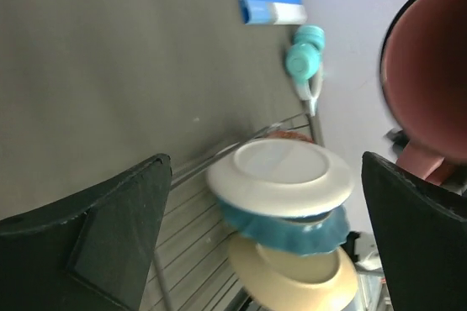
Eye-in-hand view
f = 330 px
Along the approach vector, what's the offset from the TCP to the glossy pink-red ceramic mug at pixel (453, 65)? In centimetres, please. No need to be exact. 9 centimetres
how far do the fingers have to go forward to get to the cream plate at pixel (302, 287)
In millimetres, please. 26 millimetres
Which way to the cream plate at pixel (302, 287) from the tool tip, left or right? Right
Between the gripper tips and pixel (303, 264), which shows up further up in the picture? The gripper tips
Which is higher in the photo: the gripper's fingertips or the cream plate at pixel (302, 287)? The gripper's fingertips
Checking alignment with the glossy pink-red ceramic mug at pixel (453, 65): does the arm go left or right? Right
